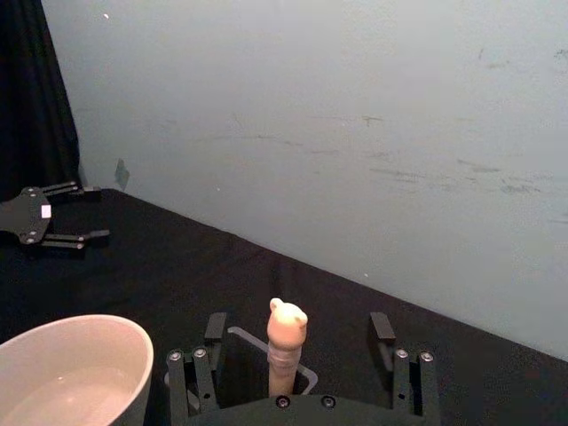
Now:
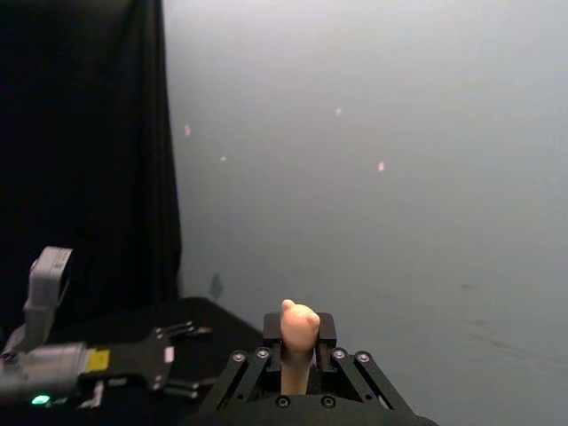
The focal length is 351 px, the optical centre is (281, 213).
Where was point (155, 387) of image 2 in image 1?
[29, 241]
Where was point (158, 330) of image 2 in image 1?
[31, 190]
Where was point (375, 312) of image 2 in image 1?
[284, 166]
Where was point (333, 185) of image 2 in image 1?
[233, 27]
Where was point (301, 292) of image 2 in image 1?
[209, 160]
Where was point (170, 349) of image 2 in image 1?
[48, 206]
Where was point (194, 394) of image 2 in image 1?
[81, 245]
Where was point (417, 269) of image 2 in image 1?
[322, 110]
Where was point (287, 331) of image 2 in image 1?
moved
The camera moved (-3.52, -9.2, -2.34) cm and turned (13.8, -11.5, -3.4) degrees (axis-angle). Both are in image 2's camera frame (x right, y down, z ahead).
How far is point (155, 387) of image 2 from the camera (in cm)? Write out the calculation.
Same point in image 1: (29, 241)
Lens distortion: small
With the camera's turn undone = (29, 241) rotated by (-13.8, 11.5, 3.4) degrees = (112, 309)
Disparity in y = 309 - 387 = -78 px
Pixels from centre = 309 - 213 = 96 px
Depth = (focal length * move down - pixels from centre * move ahead) / disparity = (351 * (-9.2) - 96 * (-2.34)) / (-78) = (-3229.2 - (-224.64)) / (-78) = -3004.56 / (-78) = 38.5 cm
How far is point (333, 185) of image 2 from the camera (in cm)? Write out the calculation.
Same point in image 1: (233, 27)
Lens distortion: small
With the camera's turn undone = (233, 27) rotated by (-13.8, 11.5, 3.4) degrees = (313, 125)
Disparity in y = 125 - 185 = -60 px
Pixels from centre = 125 - 213 = -88 px
Depth = (focal length * move down - pixels from centre * move ahead) / disparity = (351 * (-9.2) - (-88) * (-2.34)) / (-60) = (-3229.2 - 205.92) / (-60) = -3435.12 / (-60) = 57.3 cm
